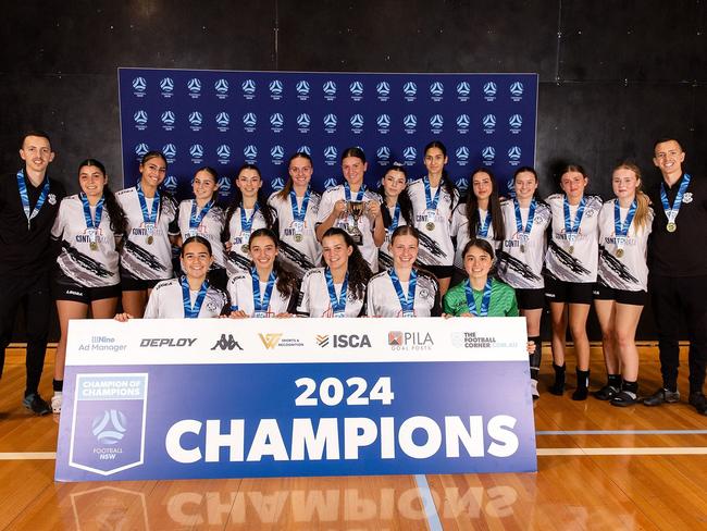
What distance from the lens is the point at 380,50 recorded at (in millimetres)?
6035

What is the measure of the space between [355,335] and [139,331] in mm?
1178

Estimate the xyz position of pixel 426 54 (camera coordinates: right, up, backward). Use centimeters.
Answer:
(74, 213, -605)

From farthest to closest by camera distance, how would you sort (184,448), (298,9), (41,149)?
1. (298,9)
2. (41,149)
3. (184,448)

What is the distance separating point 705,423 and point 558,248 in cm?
163

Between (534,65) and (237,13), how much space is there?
305 centimetres

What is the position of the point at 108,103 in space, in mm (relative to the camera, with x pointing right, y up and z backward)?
(-2454, 1616, -5977)

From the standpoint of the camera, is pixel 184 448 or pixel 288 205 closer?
pixel 184 448

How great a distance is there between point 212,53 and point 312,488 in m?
4.47

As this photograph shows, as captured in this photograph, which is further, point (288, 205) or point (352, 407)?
point (288, 205)

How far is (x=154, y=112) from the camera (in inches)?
234

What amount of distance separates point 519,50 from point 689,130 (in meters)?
2.03

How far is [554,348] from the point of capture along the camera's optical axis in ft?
16.6

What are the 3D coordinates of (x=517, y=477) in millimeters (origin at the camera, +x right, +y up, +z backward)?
(890, -1150, -3248)

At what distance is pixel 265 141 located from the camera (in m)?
6.01

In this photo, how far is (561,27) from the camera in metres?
6.12

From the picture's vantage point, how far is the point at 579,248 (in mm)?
4766

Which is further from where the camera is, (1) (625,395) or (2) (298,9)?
(2) (298,9)

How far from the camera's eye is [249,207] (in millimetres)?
4977

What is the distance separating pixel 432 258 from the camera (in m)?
5.08

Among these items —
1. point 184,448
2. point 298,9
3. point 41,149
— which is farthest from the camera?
point 298,9

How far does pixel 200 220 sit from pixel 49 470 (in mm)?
2223

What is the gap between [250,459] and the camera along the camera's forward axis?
3150 mm
